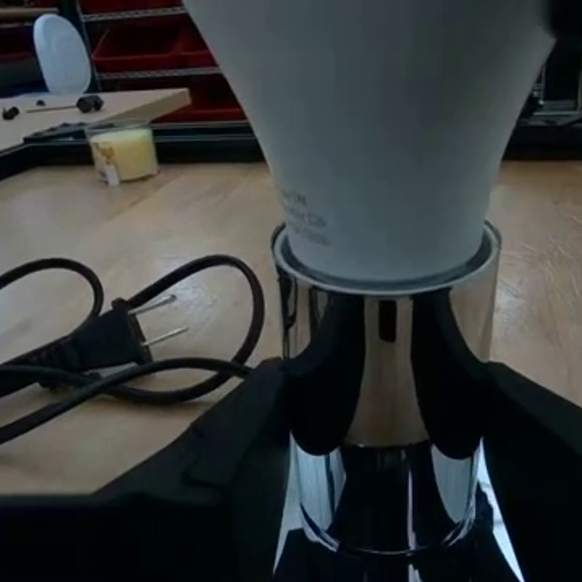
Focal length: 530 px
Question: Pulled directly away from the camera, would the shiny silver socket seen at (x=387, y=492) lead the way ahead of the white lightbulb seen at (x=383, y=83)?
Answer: yes

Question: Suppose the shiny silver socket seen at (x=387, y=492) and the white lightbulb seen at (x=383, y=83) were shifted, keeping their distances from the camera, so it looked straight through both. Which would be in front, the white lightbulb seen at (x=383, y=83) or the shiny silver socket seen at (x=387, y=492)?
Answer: the white lightbulb

